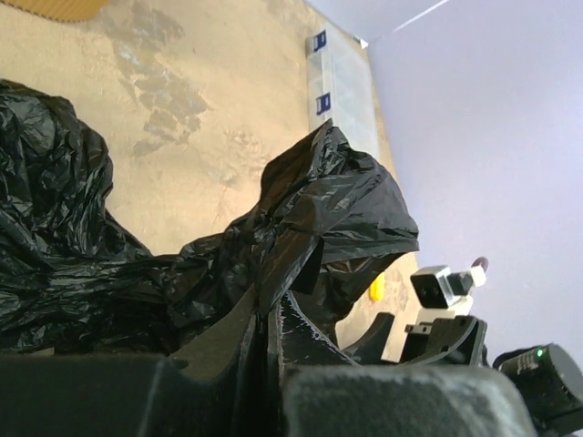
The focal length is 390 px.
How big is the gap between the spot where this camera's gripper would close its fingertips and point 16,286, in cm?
16.8

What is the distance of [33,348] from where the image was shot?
226mm

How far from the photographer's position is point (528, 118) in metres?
0.676

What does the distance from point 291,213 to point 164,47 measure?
1.058ft

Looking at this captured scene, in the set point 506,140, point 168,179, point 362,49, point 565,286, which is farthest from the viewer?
point 362,49

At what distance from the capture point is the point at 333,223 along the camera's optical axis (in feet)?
0.474

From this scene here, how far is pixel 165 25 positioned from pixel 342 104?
0.275m

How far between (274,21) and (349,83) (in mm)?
148

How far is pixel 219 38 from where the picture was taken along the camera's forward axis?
0.466m

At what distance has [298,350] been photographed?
0.284 feet

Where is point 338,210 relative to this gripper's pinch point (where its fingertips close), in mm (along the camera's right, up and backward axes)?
(26, 28, -1)

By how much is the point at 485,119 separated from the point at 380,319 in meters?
0.476

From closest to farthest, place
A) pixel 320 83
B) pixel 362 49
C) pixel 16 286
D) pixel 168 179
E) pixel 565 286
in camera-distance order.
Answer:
pixel 16 286 < pixel 168 179 < pixel 320 83 < pixel 565 286 < pixel 362 49

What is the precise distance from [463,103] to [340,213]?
2.319ft

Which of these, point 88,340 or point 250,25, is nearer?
point 88,340

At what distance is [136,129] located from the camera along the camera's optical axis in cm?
34.1

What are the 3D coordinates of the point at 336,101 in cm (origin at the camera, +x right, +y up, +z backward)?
(6.6, 17.1, -57.2)

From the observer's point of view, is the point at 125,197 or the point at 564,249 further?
the point at 564,249

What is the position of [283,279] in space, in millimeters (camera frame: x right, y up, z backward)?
(-3, -20, -127)

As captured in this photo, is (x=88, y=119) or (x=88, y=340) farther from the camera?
(x=88, y=119)

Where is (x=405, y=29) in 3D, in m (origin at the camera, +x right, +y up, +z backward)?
(0.242, 0.400, -0.827)

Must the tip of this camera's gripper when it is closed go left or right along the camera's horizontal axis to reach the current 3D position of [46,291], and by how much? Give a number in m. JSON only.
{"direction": "left", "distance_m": 0.138}

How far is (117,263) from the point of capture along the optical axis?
26.2 cm

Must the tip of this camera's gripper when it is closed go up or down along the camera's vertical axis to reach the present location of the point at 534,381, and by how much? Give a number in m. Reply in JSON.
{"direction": "down", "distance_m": 0.124}

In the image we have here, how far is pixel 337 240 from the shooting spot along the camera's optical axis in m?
0.153

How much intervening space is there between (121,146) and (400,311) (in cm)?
51.0

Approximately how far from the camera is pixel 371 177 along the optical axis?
0.535 feet
